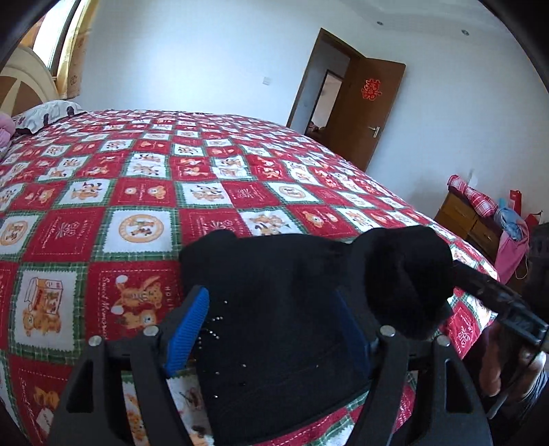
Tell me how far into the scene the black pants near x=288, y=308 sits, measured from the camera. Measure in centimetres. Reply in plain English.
In this image, the depth of the black pants near x=288, y=308 is roughly 15.0 cm.
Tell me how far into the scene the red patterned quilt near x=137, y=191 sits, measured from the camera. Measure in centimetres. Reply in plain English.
In this image, the depth of the red patterned quilt near x=137, y=191 is roughly 24.4 cm.
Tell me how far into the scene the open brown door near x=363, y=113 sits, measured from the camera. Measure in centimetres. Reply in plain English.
In this image, the depth of the open brown door near x=363, y=113 is roughly 209.7 cm.
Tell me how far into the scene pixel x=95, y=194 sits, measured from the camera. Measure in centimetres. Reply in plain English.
In this image, the depth of pixel x=95, y=194 is roughly 20.6 cm.
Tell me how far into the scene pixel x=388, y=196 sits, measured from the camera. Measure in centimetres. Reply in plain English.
In this image, the depth of pixel x=388, y=196 is roughly 60.8 cm.
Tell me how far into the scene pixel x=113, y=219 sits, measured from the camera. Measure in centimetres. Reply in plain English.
In this image, the depth of pixel x=113, y=219 is roughly 19.1 cm.
